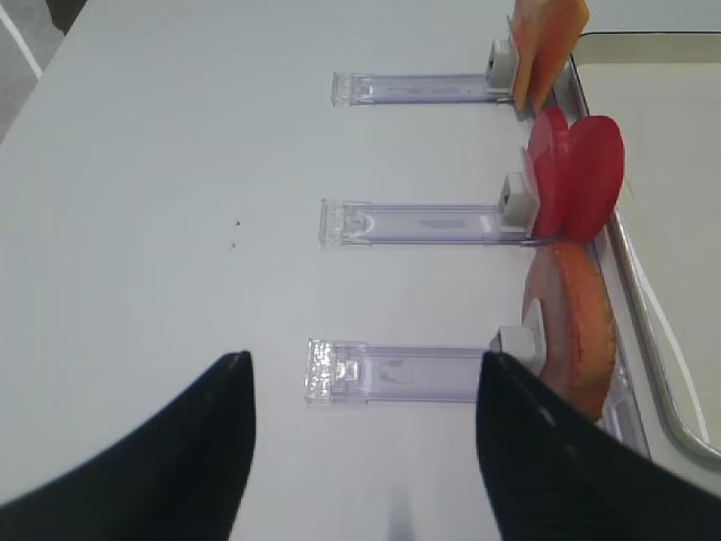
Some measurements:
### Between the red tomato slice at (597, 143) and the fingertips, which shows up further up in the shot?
the red tomato slice at (597, 143)

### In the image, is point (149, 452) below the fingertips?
yes

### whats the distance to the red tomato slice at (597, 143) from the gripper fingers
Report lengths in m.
about 0.265 meters

